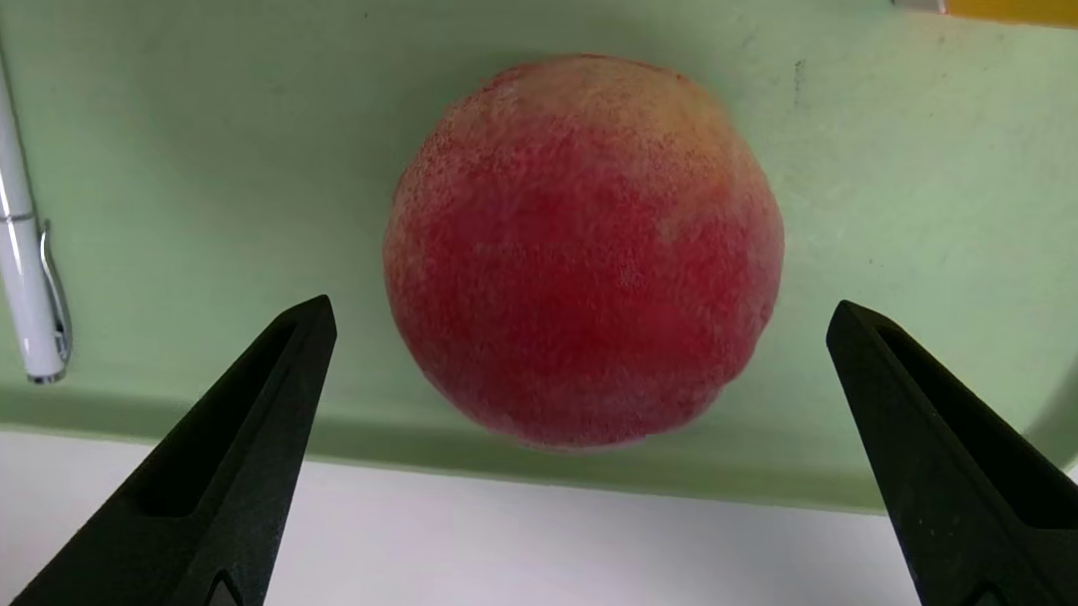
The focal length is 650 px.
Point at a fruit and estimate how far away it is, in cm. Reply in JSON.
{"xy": [586, 233], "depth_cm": 9.1}
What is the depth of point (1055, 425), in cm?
18.8
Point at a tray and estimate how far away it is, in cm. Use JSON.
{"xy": [232, 108], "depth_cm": 14.6}
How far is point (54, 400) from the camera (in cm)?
18.4
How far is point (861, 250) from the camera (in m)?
0.163
